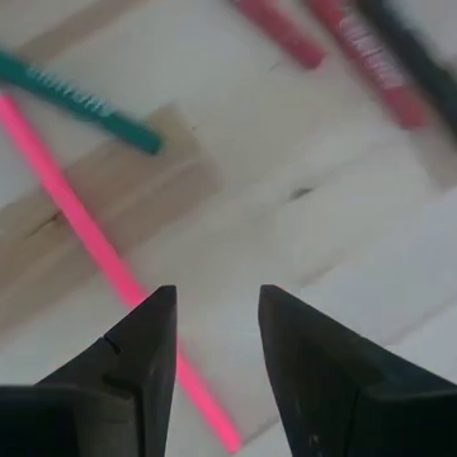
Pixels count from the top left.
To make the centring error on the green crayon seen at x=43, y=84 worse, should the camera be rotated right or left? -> right
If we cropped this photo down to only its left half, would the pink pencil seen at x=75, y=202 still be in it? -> yes
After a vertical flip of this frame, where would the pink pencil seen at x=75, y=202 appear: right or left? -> left
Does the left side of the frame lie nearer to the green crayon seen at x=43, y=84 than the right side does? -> yes
